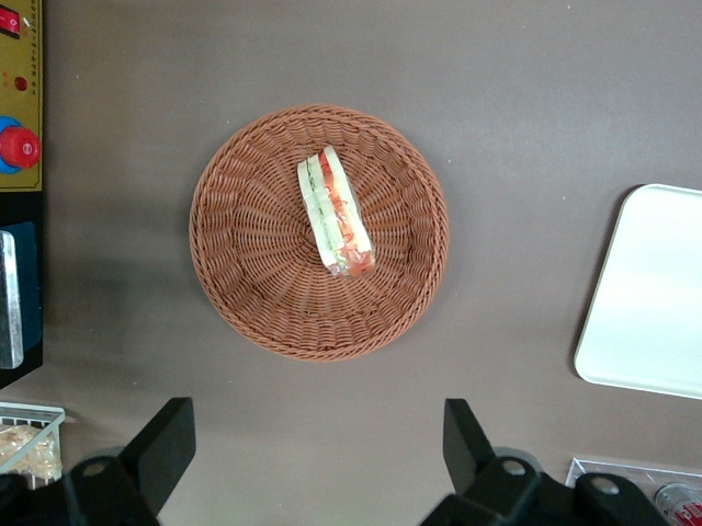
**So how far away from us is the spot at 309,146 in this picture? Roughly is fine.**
around 19 in

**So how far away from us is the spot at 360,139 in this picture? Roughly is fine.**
around 19 in

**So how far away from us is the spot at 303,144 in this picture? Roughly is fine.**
around 19 in

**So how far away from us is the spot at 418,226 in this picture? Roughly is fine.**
around 20 in

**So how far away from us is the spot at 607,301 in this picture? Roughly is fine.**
around 22 in

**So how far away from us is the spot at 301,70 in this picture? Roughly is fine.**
around 19 in

